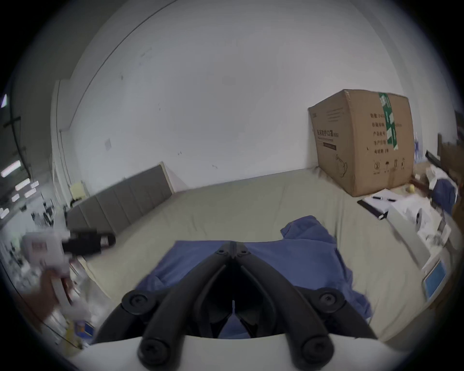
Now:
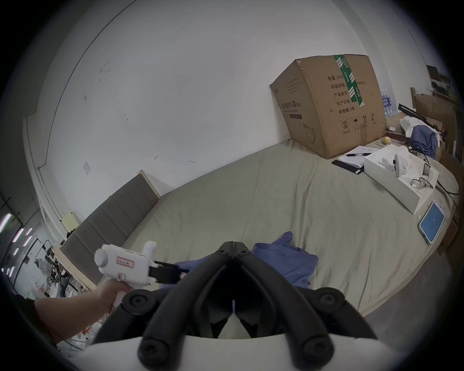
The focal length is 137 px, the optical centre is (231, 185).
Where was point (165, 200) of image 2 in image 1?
[179, 197]
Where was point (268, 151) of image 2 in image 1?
[293, 175]
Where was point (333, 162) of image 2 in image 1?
[358, 202]
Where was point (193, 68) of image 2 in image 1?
[237, 74]
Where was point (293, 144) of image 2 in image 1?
[320, 173]
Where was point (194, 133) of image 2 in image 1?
[223, 139]
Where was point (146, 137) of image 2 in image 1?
[174, 131]
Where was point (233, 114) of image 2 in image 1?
[267, 129]
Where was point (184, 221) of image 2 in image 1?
[196, 226]
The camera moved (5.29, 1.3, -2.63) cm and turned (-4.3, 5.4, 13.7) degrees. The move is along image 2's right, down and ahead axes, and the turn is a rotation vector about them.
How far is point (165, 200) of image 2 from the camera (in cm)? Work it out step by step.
In image 1: (179, 197)
Lens distortion: too large to triangulate
Estimated depth ~ 120.9 cm
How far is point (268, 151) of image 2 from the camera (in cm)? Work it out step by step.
In image 1: (293, 175)
Lens distortion: small
Without the rotation = (293, 175) rotated by (4.3, -5.4, -13.7) degrees = (274, 153)
Parallax in x = 274 - 268 = 6 px, too small to triangulate
Estimated depth ~ 103.4 cm
